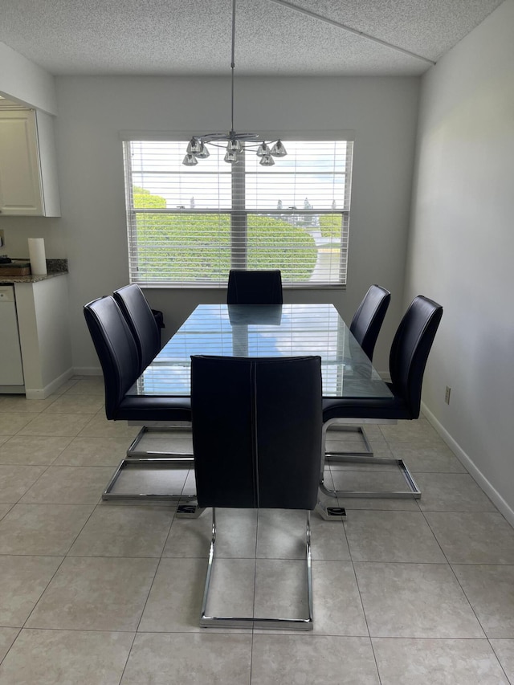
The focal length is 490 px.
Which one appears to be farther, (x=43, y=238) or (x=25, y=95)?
(x=43, y=238)

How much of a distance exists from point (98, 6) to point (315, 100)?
1.88 meters

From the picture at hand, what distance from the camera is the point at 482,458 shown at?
8.73 feet

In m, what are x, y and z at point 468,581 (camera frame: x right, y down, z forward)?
(0.83, 0.94, 1.93)

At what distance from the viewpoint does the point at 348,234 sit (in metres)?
4.22

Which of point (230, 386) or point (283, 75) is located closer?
point (230, 386)

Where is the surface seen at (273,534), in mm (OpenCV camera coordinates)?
(74, 866, 2225)

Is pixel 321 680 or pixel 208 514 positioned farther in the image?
pixel 208 514

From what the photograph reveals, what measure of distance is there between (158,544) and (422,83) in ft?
12.5

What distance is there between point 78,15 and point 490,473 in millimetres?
3348

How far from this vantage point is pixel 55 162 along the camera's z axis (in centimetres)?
411

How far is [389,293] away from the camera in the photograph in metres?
2.79

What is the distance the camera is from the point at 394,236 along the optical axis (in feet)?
13.8

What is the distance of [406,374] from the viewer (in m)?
2.40

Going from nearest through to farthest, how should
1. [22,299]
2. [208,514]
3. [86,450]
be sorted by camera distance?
[208,514] < [86,450] < [22,299]

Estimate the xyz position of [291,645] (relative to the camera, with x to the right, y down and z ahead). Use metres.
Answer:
(0.12, 1.01, 1.64)

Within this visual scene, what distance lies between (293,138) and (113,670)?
3.74 m

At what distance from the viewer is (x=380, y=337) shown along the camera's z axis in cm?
440

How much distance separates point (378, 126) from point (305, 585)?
138 inches

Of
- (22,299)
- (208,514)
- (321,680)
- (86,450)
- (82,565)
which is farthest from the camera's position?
(22,299)

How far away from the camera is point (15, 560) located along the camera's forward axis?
2.03m

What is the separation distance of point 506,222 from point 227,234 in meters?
2.36

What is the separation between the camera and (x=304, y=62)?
11.7 feet
